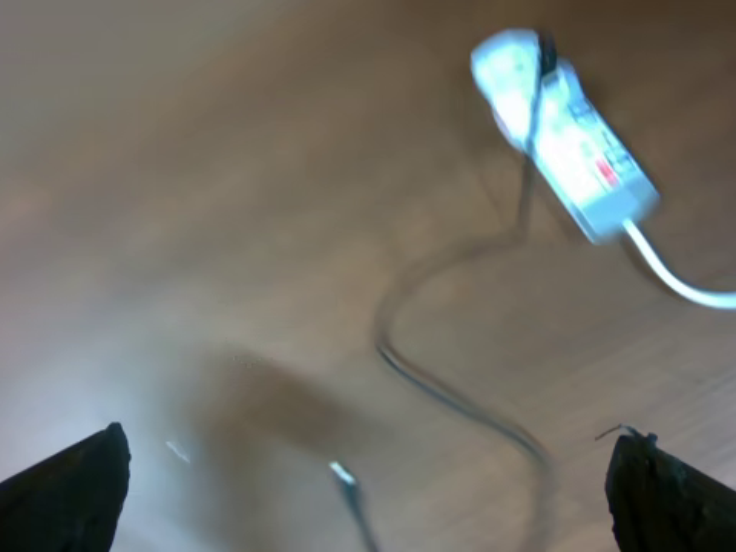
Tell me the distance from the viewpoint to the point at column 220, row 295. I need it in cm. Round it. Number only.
50
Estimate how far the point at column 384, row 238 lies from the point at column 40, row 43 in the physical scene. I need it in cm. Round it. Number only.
53
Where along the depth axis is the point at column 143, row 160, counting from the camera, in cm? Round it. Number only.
56
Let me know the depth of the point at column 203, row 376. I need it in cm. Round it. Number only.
48
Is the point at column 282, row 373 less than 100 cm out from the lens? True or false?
true
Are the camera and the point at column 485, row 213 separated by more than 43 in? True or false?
false
